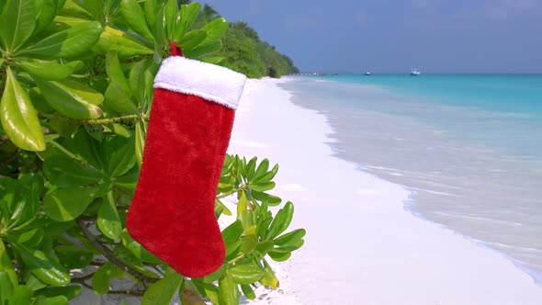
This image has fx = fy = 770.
> How far is the plant stem near 98,119 from me, looking through this camera?
~1.54 metres
> What depth would a depth sensor at the camera report for the white fur cuff of stocking near 201,80?
~1.45 metres
> In this photo, does the green leaf near 66,42 lie less than 2.5 metres from the point the shot was taken from?
yes
> Between the red christmas stocking near 185,164 and the white fur cuff of stocking near 201,80, what's the distance?
~0.16 metres
> From the camera, how far is the red christmas stocking near 185,164?
~1.45 metres
